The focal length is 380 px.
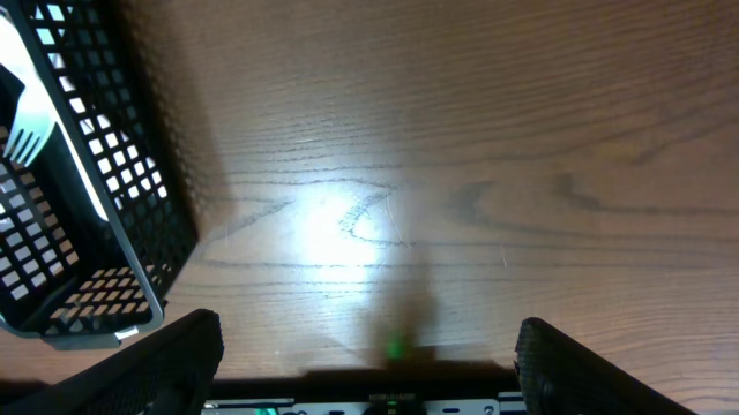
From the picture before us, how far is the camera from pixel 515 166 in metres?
0.278

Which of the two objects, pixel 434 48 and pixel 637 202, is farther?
pixel 637 202

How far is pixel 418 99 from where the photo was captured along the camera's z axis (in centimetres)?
26.3

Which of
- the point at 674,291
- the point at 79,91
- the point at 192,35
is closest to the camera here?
the point at 79,91

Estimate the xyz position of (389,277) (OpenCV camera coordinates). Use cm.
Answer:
(2.1, 6.3, 33.0)

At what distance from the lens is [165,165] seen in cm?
29.2

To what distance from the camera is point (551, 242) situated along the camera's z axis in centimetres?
30.2

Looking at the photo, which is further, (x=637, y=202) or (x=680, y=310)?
(x=680, y=310)

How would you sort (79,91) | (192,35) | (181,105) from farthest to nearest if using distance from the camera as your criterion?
1. (181,105)
2. (192,35)
3. (79,91)

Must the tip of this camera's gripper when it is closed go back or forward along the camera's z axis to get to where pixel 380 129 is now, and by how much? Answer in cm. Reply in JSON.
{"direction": "forward", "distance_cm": 18.0}

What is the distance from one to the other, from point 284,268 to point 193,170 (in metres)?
0.113

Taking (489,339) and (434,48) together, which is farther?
(489,339)

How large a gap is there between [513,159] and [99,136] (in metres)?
0.275

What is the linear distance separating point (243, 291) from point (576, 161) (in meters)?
0.302

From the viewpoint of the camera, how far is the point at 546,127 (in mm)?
264

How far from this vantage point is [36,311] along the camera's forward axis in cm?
28.7

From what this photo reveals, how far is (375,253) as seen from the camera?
1.050 ft

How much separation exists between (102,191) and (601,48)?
0.320 meters

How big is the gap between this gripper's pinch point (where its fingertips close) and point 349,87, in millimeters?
207

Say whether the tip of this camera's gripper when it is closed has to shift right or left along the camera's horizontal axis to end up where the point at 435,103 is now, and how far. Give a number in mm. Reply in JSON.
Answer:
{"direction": "right", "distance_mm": 49}

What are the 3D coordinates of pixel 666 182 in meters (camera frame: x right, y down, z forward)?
(0.222, -0.017, 0.273)

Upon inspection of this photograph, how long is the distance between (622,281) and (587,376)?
0.995 ft

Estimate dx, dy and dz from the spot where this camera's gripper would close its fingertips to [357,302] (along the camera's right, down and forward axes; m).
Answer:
(-0.008, 0.054, 0.250)

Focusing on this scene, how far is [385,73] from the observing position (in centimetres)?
25.8

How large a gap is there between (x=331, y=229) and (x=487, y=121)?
14.8 centimetres

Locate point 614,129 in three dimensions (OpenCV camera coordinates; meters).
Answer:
(0.174, -0.053, 0.260)

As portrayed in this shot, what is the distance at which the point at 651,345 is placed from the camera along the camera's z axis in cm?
33.7
